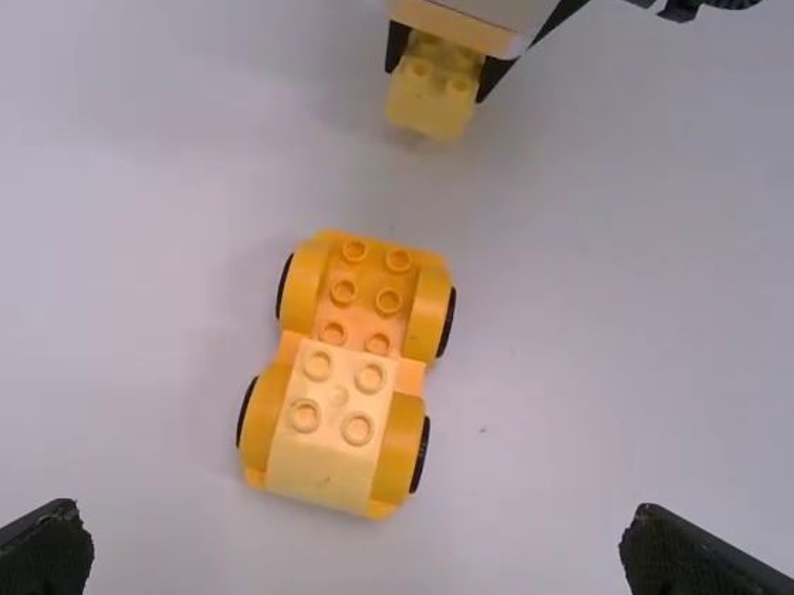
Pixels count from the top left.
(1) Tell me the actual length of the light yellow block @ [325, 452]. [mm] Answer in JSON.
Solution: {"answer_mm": 48}
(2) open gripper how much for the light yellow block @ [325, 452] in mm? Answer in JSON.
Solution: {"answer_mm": 31}
